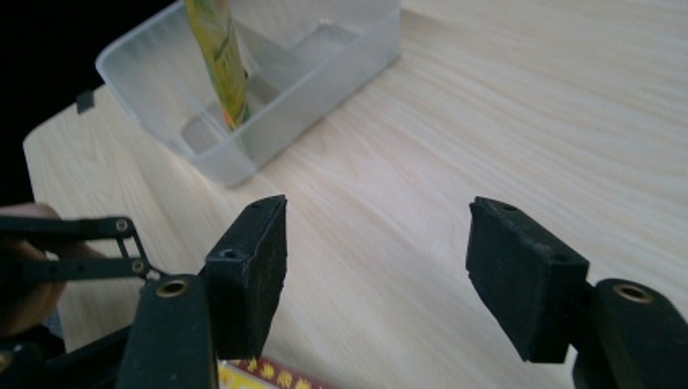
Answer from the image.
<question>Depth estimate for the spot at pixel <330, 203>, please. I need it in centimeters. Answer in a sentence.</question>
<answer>Relative to the camera, the spot at pixel <330, 203> sits at a depth of 26.2 cm.</answer>
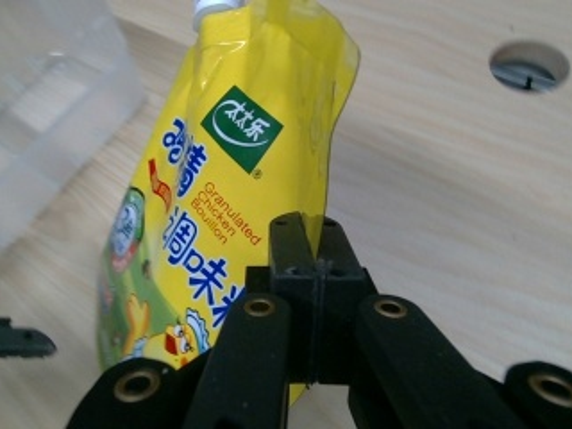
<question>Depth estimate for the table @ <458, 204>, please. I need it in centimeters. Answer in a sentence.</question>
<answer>Relative to the camera, the table @ <458, 204> sits at a depth of 24.2 cm.</answer>
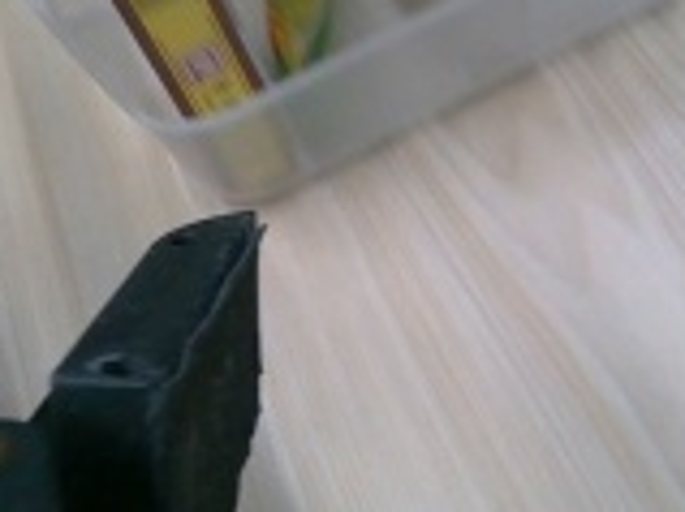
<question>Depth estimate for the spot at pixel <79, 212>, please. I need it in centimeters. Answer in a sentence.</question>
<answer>Relative to the camera, the spot at pixel <79, 212> sits at a depth of 30.5 cm.</answer>
